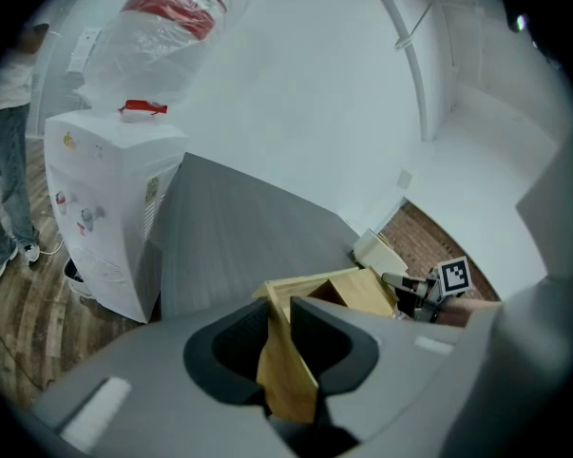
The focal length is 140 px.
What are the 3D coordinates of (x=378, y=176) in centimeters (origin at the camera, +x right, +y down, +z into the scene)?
(83.7, -47.6, 114.6)

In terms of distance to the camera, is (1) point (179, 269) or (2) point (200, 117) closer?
(1) point (179, 269)

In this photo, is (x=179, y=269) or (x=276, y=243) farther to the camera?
(x=276, y=243)

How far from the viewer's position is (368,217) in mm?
1602

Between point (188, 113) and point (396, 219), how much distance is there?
210.5cm

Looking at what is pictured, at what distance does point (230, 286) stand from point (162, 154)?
333 millimetres

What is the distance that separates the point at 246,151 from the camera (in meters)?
0.547

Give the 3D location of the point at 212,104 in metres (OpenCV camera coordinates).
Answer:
(-0.248, -0.430, 0.366)

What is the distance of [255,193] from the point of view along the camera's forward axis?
49.6cm

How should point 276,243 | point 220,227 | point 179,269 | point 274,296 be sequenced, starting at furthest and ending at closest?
point 276,243
point 220,227
point 179,269
point 274,296

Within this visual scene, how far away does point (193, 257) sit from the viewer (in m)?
0.174

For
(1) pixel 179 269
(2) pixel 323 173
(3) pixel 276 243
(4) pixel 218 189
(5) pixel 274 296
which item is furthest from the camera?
(2) pixel 323 173

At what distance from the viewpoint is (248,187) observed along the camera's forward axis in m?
0.504

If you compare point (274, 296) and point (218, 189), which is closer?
point (274, 296)

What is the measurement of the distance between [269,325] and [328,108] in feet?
2.706

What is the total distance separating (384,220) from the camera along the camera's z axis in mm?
1602

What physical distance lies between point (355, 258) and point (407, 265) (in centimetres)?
148.8

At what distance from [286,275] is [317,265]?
0.415 feet

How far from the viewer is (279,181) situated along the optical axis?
2.387 feet

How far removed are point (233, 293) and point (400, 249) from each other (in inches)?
77.49

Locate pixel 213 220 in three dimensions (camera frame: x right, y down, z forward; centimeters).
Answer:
(-14.4, -1.6, 26.3)

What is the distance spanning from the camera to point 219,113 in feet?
1.306

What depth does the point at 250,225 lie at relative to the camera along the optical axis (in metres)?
0.328
